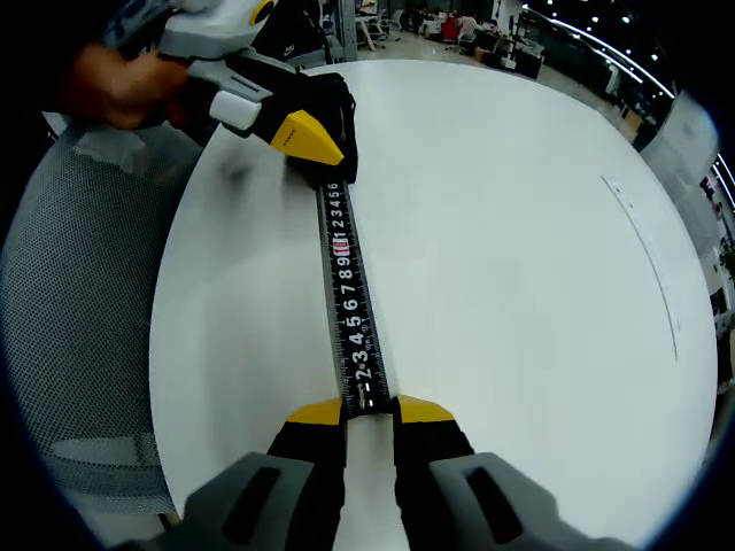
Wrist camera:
is the black tape measure over 4.2cm wide no
So how far away from us is the black tape measure in this picture? about 12.3cm
